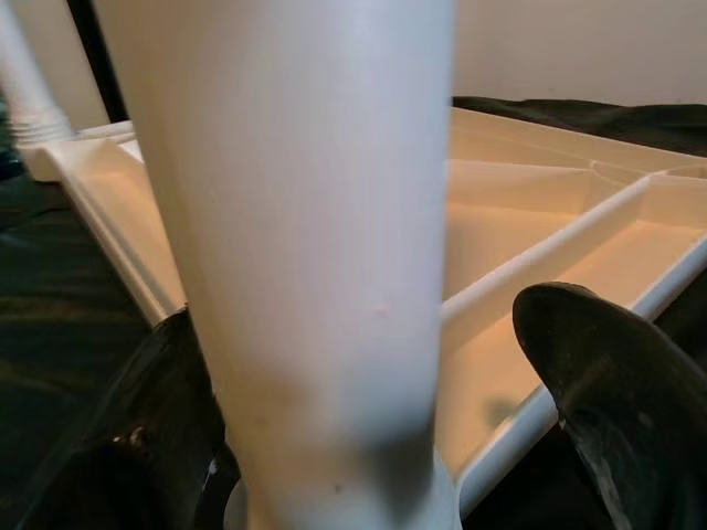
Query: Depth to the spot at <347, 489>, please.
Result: The image puts the spot at <347, 489> at a depth of 6.7 cm.
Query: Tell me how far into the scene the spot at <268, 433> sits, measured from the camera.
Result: In camera coordinates, the spot at <268, 433> has a depth of 6.7 cm.
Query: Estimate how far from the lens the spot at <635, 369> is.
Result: The spot at <635, 369> is at a depth of 6.5 cm.
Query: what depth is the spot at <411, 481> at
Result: Measured from the camera, the spot at <411, 481> is 7.6 cm away.
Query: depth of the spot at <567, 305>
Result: Measured from the camera, the spot at <567, 305> is 8.1 cm away.
